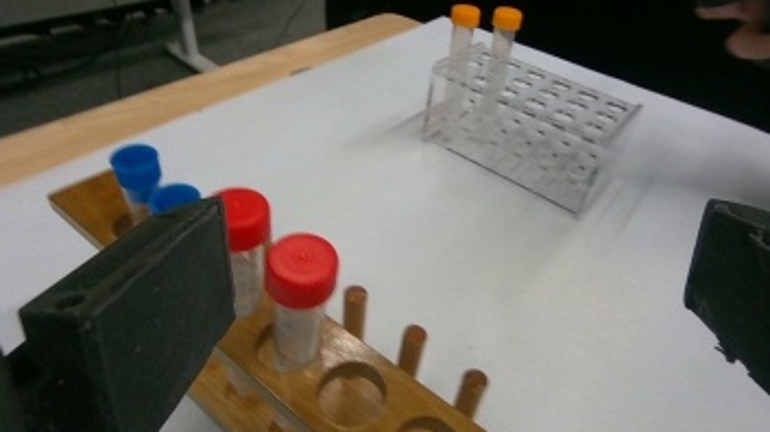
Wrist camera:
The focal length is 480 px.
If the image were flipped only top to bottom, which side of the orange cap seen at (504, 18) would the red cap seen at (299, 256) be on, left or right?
left
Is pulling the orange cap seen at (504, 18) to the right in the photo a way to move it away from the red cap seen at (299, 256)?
yes
